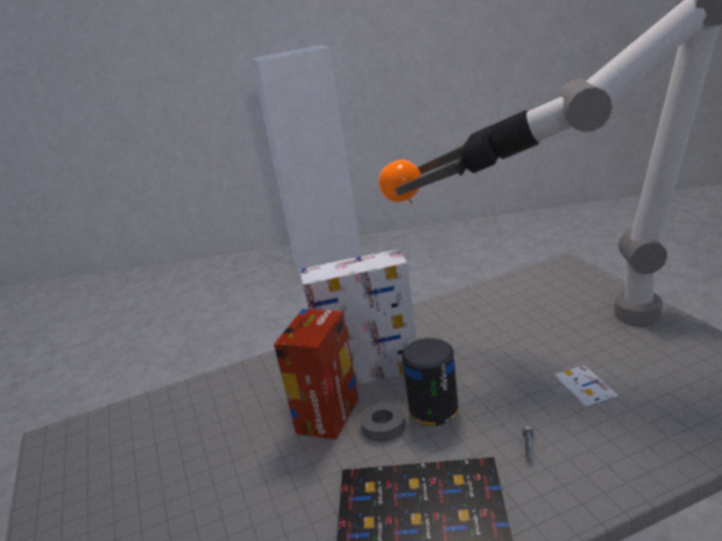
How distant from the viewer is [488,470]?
2.598ft

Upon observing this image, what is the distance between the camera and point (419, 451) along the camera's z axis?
85.4 centimetres

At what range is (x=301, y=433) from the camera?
919mm

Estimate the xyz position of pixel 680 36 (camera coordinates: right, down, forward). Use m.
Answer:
(0.425, -0.310, 0.832)

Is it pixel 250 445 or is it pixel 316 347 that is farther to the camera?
pixel 250 445

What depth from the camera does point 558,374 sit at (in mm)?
963

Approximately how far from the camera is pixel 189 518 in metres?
0.81

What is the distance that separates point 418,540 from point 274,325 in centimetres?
228.5

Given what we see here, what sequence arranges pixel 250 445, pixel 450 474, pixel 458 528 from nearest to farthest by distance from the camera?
pixel 458 528, pixel 450 474, pixel 250 445

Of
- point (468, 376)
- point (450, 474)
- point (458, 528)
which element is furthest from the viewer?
point (468, 376)

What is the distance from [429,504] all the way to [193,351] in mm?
2241

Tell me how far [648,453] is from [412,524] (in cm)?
32.1

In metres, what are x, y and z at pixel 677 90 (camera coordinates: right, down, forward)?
(0.453, -0.258, 0.896)

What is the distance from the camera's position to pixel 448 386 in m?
0.87

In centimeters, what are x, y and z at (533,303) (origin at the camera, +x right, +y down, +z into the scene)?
(32.5, 6.2, 116.4)

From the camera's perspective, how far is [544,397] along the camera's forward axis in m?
0.92

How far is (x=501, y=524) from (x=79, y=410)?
7.455ft

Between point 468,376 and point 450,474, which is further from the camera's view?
point 468,376

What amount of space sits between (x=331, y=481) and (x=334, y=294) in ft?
0.88

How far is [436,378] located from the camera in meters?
0.86

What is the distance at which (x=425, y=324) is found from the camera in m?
1.15

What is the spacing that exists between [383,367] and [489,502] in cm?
31.3
